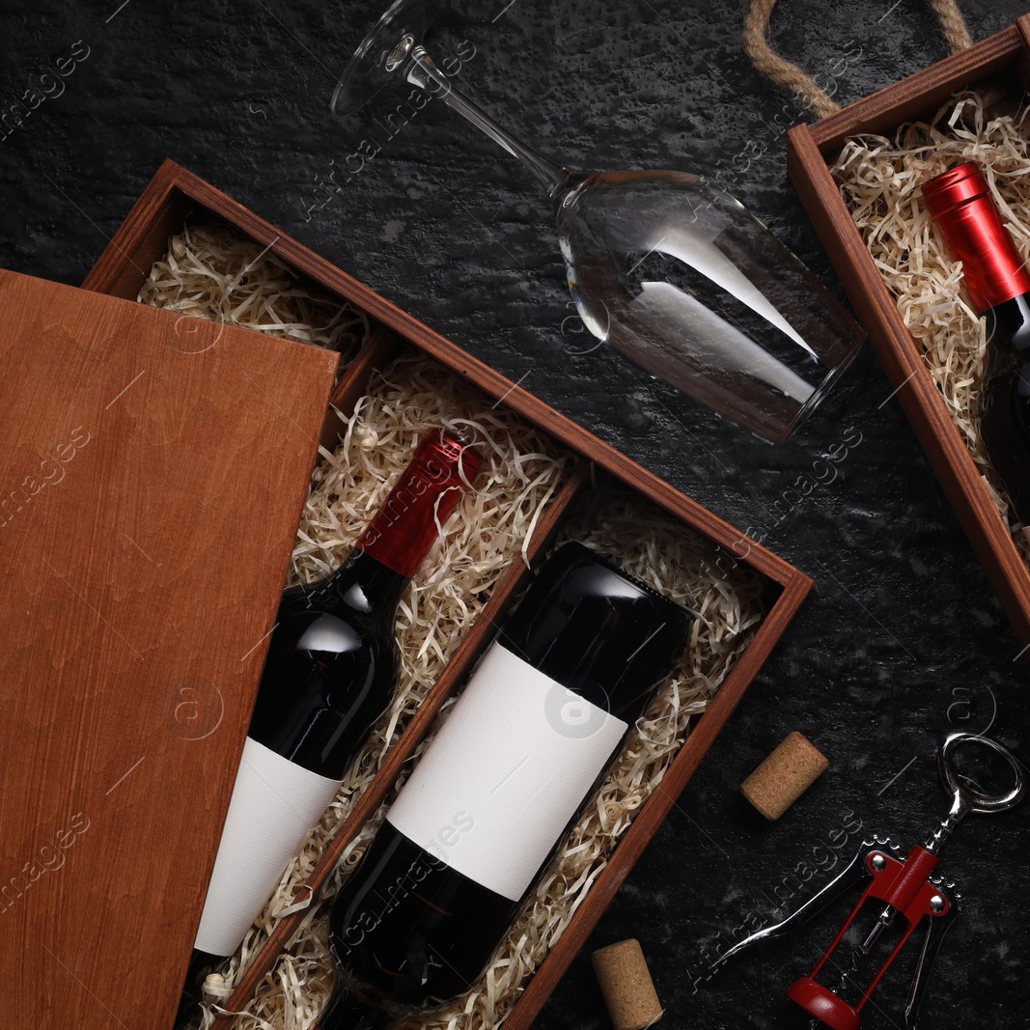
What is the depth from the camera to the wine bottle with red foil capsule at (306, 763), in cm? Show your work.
Edges: (421, 440), (195, 1015)
Physical size parallel to the image plane ≈ 25.9 cm
Size in pixels = √((421 − 195)² + (1015 − 440)²) = 618 px
Focal length ≈ 2200 px
Distance = focal length × physical size / size in pixels = 2200 × 25.9 / 618 = 92.2 cm
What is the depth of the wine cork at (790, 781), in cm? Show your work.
Edges: (813, 745), (753, 806)
Physical size parallel to the image plane ≈ 3.9 cm
Size in pixels = √((813 − 753)² + (806 − 745)²) = 86 px
Distance = focal length × physical size / size in pixels = 2200 × 3.9 / 86 = 99.8 cm
